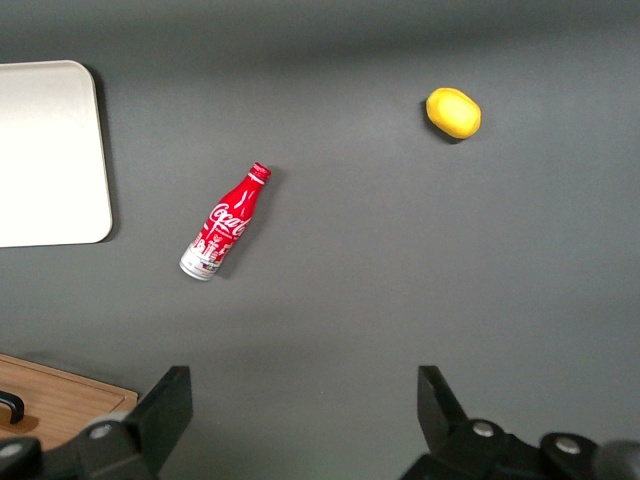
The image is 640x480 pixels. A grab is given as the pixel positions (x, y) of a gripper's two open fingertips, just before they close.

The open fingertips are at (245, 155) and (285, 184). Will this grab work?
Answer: No

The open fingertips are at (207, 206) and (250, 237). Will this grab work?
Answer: Yes

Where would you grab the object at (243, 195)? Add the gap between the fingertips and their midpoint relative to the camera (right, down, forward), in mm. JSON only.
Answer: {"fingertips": [[209, 206], [250, 234]], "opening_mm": 73, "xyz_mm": [-141, -30, 574]}

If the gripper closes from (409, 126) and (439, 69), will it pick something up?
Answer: No

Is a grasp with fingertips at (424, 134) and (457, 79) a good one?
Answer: Yes

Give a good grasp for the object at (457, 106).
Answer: [[434, 135], [466, 92]]

